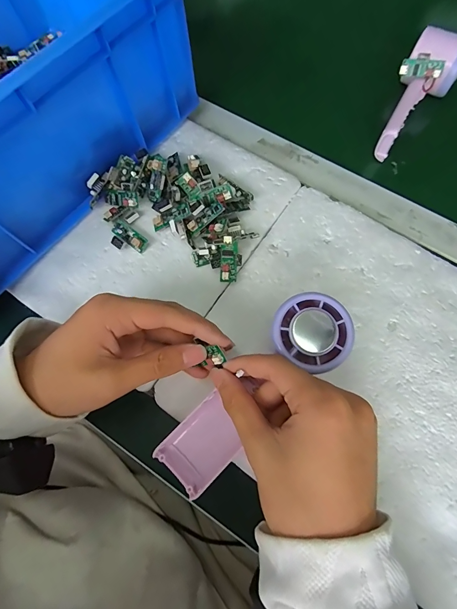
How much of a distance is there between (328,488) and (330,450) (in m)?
0.019

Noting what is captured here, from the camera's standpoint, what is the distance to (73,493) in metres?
0.326

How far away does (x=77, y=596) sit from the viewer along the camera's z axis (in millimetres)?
274

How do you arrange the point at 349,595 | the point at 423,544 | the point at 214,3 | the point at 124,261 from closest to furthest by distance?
1. the point at 349,595
2. the point at 423,544
3. the point at 124,261
4. the point at 214,3

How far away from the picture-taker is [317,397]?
0.183 meters

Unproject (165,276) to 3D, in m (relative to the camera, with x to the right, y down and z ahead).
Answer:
(-0.057, -0.026, 0.304)

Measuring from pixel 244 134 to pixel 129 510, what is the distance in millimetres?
405

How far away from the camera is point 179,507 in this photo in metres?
0.362

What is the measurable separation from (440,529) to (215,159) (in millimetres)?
365

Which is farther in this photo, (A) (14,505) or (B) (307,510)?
(A) (14,505)

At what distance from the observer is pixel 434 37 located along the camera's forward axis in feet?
1.124

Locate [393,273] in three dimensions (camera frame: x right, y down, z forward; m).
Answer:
(0.150, -0.029, 0.298)

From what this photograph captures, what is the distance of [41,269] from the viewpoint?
0.306 metres

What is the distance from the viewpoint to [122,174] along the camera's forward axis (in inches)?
12.39

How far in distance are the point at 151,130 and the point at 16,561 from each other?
39.3 centimetres

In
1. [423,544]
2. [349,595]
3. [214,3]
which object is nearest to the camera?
[349,595]

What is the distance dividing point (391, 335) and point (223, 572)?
28.2cm

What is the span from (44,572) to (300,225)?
1.189 ft

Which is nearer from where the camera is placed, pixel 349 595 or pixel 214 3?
pixel 349 595

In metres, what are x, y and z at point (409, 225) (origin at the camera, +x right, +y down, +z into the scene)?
(0.179, -0.079, 0.325)

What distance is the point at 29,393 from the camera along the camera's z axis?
0.211 meters

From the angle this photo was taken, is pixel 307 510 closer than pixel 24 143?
Yes

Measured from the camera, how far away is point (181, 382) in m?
0.275
